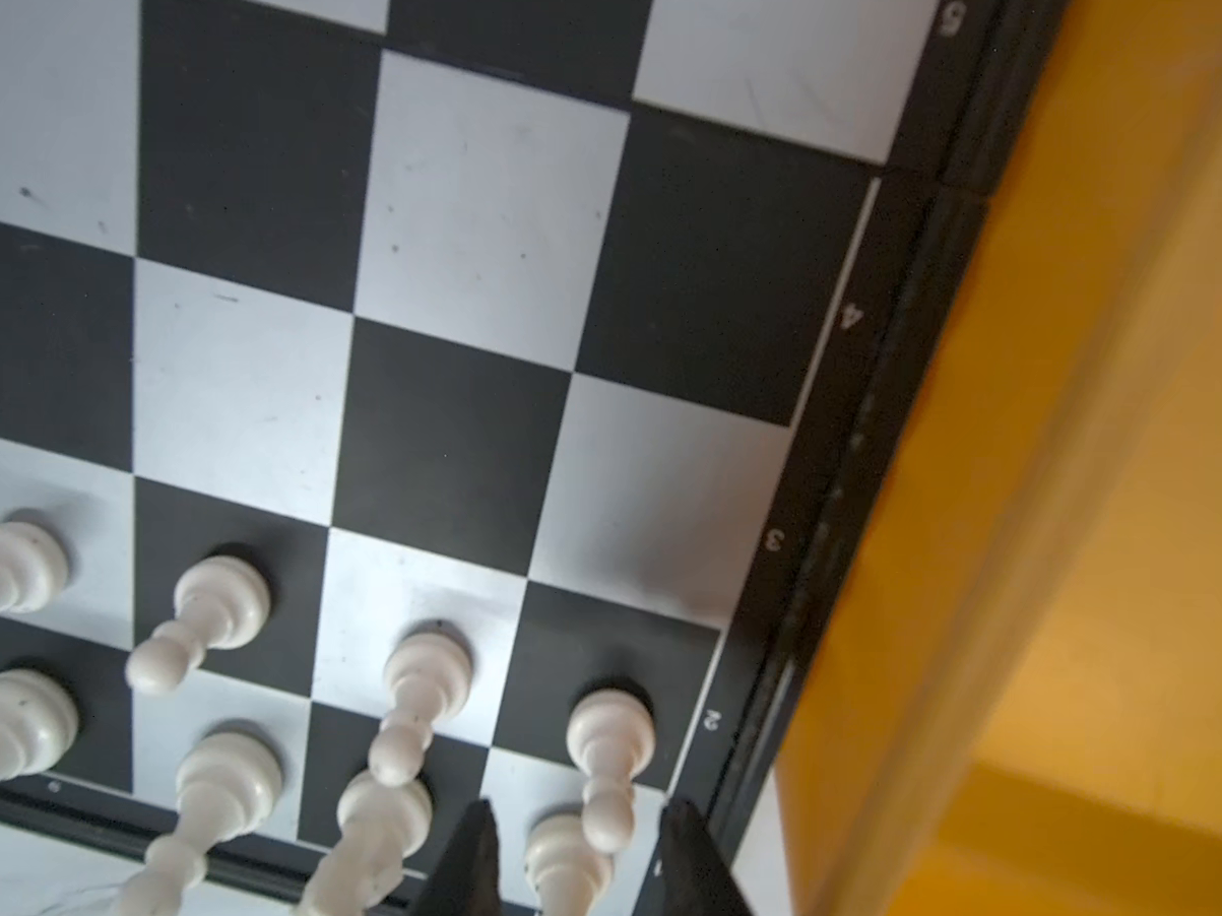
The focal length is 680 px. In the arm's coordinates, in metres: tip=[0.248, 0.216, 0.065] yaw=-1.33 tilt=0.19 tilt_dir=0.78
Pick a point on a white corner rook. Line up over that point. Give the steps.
White corner rook: at (565, 886)
Going straight down, the gripper lands at: (580, 700)
Offset right in the picture ≈ -0.003 m
Offset up in the picture ≈ -0.032 m
Picture right, in the arm's axes = (cos(yaw), sin(yaw)) = (cos(-1.33), sin(-1.33)) = (0.238, -0.971)
Picture up, in the arm's axes = (-sin(yaw), cos(yaw)) = (0.971, 0.238)
Move = offset right · picture right + offset up · picture up = -0.003 · (0.238, -0.971) + (-0.032) · (0.971, 0.238) = (-0.032, -0.005) m
Goal = tip + move = (0.248, 0.216) + (-0.032, -0.005) = (0.216, 0.211) m
Distance to move = √((-0.032)² + (-0.005)²) = 0.032 m
Lined up before the move (within 0.02 m)? 0.032 ≥ 0.02, so no
